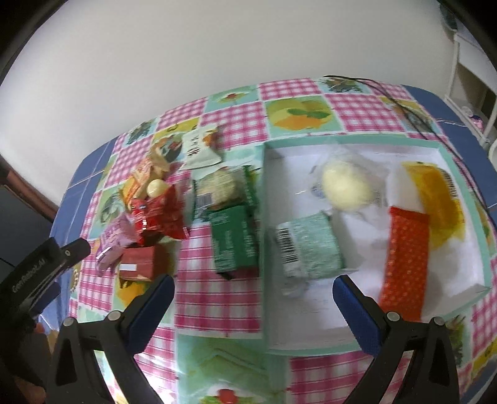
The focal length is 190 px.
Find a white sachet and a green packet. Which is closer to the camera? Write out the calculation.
White sachet: pixel (201, 149), depth ≈ 26.5 cm
Green packet: pixel (234, 241), depth ≈ 18.2 cm
Compare the depths: 18.2 < 26.5
Closer: green packet
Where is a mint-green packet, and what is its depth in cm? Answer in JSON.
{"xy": [311, 252], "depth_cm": 15.7}
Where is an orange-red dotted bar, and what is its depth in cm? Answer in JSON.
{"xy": [405, 264], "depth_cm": 14.1}
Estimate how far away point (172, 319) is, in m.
0.182
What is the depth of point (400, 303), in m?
0.128
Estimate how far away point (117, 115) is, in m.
0.397
